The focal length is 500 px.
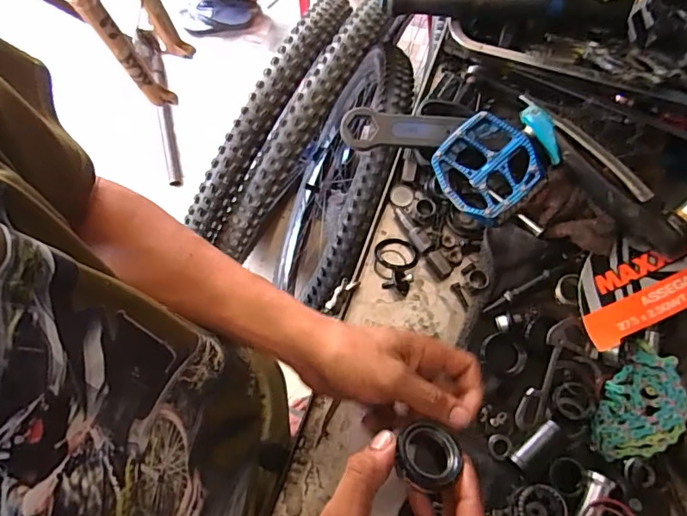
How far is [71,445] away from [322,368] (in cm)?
16.8

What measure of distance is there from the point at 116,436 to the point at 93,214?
0.592 ft

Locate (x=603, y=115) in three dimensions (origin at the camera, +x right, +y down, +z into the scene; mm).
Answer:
(296, -161, 562)

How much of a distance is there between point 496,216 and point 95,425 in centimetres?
42.6

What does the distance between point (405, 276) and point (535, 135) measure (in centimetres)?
20.3

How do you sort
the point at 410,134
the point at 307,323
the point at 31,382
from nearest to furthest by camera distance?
the point at 31,382 < the point at 307,323 < the point at 410,134

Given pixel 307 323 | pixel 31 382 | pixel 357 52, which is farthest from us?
pixel 357 52

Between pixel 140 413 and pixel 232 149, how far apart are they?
624mm

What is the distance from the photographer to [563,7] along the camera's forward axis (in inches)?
20.71

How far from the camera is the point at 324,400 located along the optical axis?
512 mm

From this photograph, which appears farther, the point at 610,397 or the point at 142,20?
the point at 142,20

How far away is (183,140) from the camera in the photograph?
1931mm

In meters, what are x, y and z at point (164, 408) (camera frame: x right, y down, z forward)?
(-0.114, 0.096, 0.320)

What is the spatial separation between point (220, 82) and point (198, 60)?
10.5 centimetres

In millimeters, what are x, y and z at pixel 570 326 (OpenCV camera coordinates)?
(232, 69, 505)

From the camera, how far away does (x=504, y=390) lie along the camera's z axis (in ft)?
1.65

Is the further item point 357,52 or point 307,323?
point 357,52

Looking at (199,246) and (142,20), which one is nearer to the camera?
(199,246)

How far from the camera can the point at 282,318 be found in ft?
1.22

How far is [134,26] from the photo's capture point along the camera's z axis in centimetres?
115.6

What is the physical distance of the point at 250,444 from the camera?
417 mm

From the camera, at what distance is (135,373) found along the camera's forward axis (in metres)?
0.29

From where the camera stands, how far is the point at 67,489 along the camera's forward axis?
23.3 centimetres
